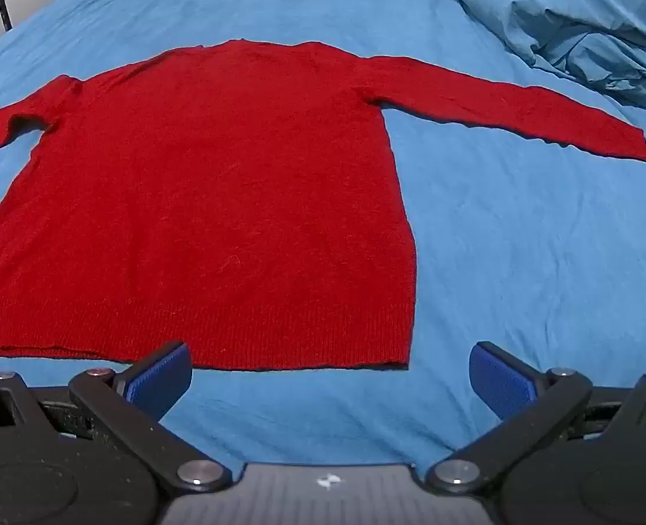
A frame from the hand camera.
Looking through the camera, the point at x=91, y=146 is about 48.3 centimetres away.
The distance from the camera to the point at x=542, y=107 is 53.6 centimetres.
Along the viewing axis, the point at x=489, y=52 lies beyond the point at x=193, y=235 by 30.7 centimetres.
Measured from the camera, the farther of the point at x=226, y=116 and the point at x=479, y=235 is the point at x=226, y=116.
